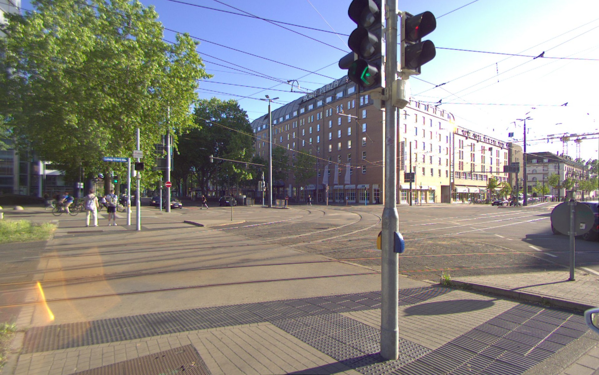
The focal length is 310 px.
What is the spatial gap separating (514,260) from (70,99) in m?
28.5

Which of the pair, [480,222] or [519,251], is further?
[480,222]

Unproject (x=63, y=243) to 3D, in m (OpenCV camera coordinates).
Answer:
(-7.81, 1.69, 10.06)

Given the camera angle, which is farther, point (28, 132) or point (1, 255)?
point (28, 132)

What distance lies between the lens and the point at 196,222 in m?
16.4

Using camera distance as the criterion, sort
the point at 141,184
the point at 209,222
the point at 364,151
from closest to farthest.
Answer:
the point at 209,222, the point at 141,184, the point at 364,151

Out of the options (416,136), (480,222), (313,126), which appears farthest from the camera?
(313,126)

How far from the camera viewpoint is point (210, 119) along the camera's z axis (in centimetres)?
5810

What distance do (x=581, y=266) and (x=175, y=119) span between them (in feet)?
103

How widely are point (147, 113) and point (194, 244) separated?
82.7 ft

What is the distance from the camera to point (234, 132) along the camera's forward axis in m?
56.0

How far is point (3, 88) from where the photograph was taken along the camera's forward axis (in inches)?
859

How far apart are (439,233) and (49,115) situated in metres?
35.3

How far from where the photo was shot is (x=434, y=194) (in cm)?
7327

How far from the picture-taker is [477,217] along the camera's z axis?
2080 cm

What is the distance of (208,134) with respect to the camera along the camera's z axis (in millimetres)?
55868

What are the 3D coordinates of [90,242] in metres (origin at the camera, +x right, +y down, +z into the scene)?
(-7.03, 1.69, 10.18)

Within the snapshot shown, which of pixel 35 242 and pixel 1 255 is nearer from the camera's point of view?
pixel 1 255

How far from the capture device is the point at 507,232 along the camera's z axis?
13117mm

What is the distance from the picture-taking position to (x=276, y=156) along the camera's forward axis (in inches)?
2594

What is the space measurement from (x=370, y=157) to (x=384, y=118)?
6044cm

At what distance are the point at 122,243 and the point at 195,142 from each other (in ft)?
200

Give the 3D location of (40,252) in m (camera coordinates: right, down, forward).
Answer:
(-7.29, 1.69, 8.56)
